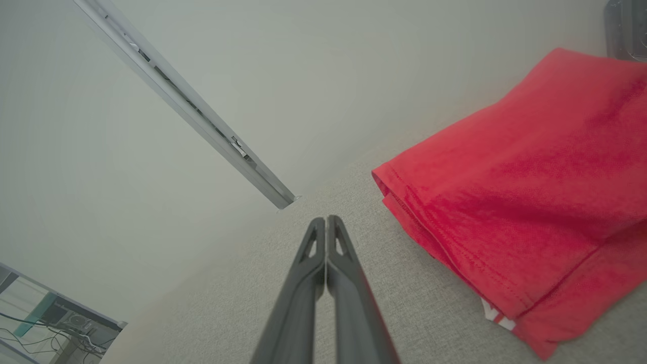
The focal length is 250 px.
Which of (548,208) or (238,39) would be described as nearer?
(548,208)

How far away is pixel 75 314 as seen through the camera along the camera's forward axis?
1.169 metres

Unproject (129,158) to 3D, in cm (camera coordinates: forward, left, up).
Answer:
(70.3, 55.5, 12.4)

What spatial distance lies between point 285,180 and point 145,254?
598 millimetres

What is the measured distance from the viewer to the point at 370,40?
58.1 centimetres

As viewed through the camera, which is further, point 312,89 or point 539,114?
point 312,89

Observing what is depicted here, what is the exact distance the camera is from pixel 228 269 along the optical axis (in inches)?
17.25

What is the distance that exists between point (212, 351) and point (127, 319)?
3.734ft

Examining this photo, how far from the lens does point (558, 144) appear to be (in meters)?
0.162

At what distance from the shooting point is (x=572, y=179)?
0.149 m

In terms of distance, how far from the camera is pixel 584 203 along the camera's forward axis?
0.142 metres

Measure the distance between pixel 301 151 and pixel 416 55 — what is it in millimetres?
382

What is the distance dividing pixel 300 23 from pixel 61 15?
1.758ft

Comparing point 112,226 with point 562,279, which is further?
point 112,226

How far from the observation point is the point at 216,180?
75.7 cm

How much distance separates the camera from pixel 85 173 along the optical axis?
717 millimetres

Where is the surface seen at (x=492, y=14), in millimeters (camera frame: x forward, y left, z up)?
(558, -394, 437)

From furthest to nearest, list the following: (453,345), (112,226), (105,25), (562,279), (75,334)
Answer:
(75,334) > (112,226) > (105,25) > (453,345) > (562,279)

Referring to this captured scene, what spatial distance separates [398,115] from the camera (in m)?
0.685

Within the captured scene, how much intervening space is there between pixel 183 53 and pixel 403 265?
675mm

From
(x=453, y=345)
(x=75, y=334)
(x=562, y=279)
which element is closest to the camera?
(x=562, y=279)

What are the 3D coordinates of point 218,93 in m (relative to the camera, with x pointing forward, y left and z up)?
(0.635, 0.267, 0.278)

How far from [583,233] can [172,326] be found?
0.536m
